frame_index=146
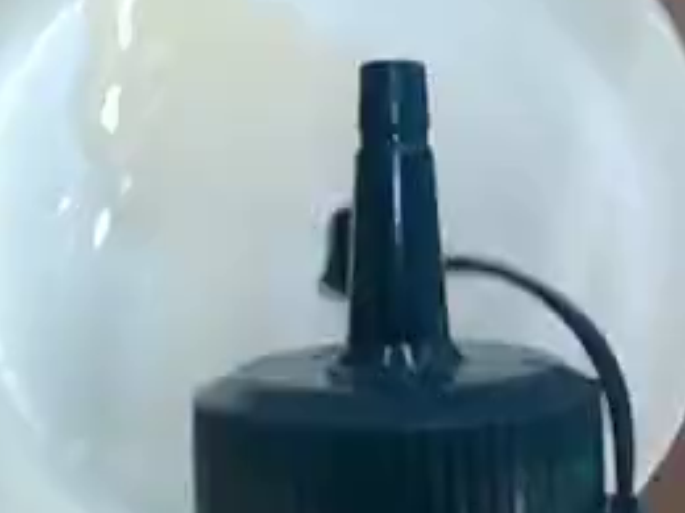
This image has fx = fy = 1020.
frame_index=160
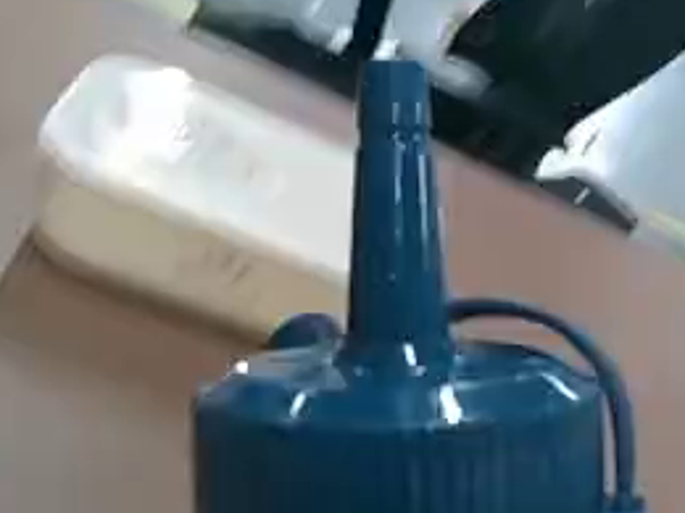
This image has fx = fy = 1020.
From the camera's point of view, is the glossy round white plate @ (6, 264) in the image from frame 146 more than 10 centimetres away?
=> yep
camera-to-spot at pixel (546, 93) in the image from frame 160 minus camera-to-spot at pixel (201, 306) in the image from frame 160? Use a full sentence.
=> With the spot at pixel (201, 306) in the image from frame 160 set to zero depth, the spot at pixel (546, 93) in the image from frame 160 sits at 90.6 centimetres.
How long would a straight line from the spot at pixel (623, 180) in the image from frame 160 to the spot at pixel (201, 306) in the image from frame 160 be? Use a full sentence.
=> The segment joining the spot at pixel (623, 180) in the image from frame 160 and the spot at pixel (201, 306) in the image from frame 160 has a length of 282.7 centimetres.
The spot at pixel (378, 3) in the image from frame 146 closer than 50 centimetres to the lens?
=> yep
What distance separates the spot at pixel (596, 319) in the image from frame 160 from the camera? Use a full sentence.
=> The distance between the lens and the spot at pixel (596, 319) in the image from frame 160 is 68.8 centimetres.
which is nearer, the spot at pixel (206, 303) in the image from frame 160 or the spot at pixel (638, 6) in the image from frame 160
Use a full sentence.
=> Out of the spot at pixel (206, 303) in the image from frame 160 and the spot at pixel (638, 6) in the image from frame 160, closest to the camera is the spot at pixel (206, 303) in the image from frame 160.
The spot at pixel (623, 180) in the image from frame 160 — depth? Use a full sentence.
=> The depth of the spot at pixel (623, 180) in the image from frame 160 is 315.9 centimetres.
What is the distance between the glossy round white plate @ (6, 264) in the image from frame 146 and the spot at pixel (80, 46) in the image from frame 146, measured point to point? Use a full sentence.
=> The straight-line distance between the glossy round white plate @ (6, 264) in the image from frame 146 and the spot at pixel (80, 46) in the image from frame 146 is 4.9 centimetres.
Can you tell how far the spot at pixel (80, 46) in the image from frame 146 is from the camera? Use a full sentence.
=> The depth at the spot at pixel (80, 46) in the image from frame 146 is 22.6 centimetres.
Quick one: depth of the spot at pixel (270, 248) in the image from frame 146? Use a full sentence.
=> Looking through the camera, the spot at pixel (270, 248) in the image from frame 146 is about 24.2 centimetres away.
